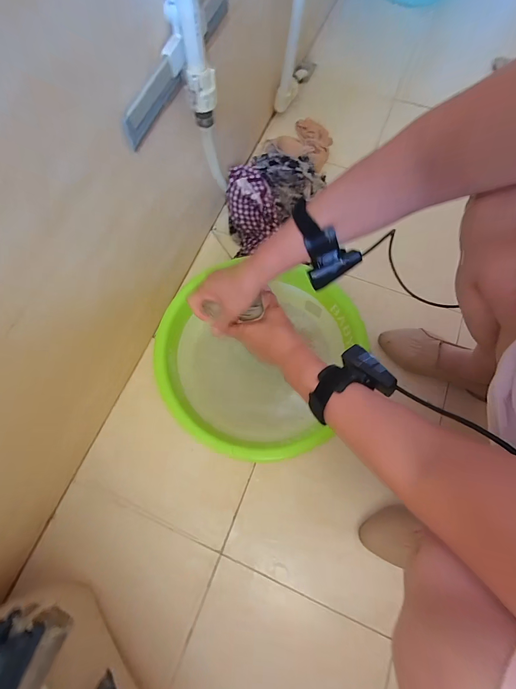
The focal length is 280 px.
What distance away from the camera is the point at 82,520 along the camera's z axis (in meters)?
0.496

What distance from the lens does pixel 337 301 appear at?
0.503m

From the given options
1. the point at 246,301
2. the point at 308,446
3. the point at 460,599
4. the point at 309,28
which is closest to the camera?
the point at 460,599

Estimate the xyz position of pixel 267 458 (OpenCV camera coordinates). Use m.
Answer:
(0.013, 0.168, 0.420)

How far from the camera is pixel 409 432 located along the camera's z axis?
0.850ft

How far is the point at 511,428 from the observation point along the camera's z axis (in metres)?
0.257

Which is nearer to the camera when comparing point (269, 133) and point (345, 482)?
point (345, 482)

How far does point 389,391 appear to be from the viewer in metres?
0.345

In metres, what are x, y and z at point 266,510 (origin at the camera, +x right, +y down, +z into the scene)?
(0.015, 0.293, 0.501)

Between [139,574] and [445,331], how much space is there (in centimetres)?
74.2

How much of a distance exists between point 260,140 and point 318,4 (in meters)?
0.744

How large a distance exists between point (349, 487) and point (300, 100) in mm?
942

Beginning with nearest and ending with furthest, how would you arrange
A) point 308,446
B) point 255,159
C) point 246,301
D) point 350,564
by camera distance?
point 246,301 < point 308,446 < point 350,564 < point 255,159

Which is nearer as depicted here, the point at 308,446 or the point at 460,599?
the point at 460,599

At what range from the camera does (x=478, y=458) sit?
0.213 meters

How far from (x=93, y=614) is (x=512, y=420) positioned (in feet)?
2.053

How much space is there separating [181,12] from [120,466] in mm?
679

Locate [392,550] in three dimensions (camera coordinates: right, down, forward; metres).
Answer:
(0.222, 0.340, 0.468)

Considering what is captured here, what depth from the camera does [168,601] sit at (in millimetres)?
469

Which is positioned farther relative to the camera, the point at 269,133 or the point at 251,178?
the point at 269,133

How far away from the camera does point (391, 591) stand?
0.457 metres

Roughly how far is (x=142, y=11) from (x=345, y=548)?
813mm

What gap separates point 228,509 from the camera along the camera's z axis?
502mm
